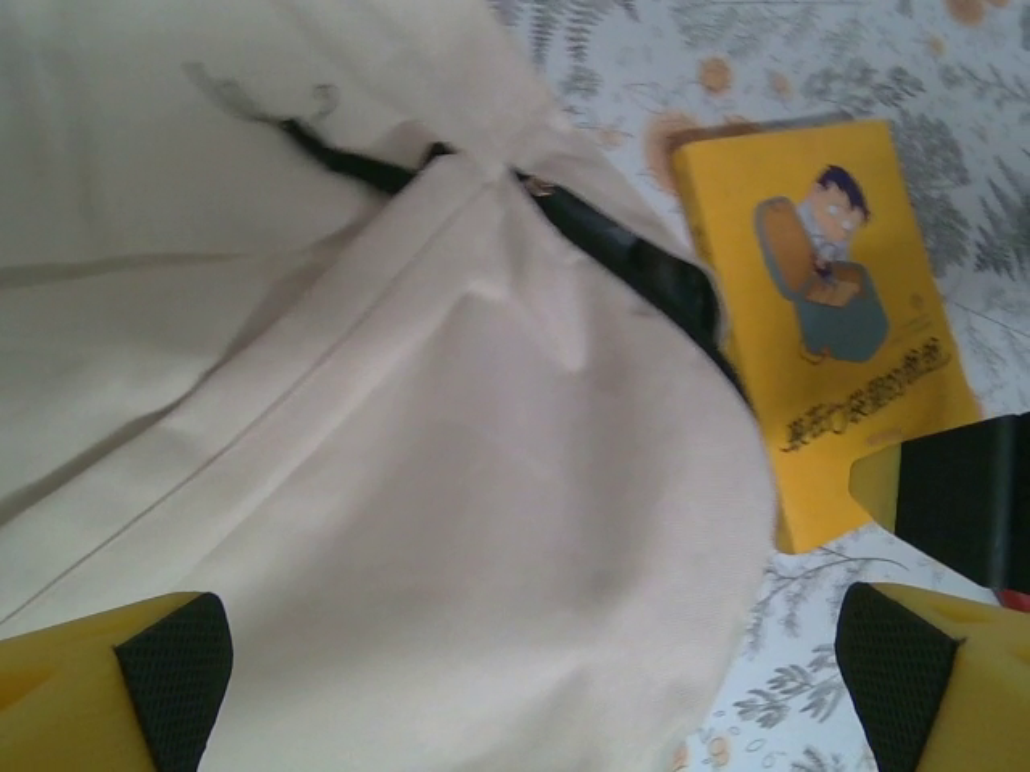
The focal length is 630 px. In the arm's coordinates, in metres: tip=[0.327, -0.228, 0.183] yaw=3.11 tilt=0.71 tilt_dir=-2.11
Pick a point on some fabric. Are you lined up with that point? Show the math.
Fabric: at (403, 483)
Where the gripper would land, going straight down: (391, 548)
Error right in the image ≈ 0.004 m
Error up in the image ≈ 0.020 m
Image right, in the arm's axes = (cos(yaw), sin(yaw)) = (cos(3.11), sin(3.11)) = (-1.000, 0.032)
Image up, in the arm's axes = (-sin(yaw), cos(yaw)) = (-0.032, -1.000)
Move = error right * image right + error up * image up = 0.004 * (-1.000, 0.032) + 0.020 * (-0.032, -1.000) = (-0.005, -0.020) m
Goal = tip + move = (0.327, -0.228) + (-0.005, -0.020) = (0.322, -0.248) m
Length of the move = sqrt((-0.005)^2 + (-0.020)^2) = 0.021 m
Lined up (within 0.02 m)? 0.021 >= 0.02, so no
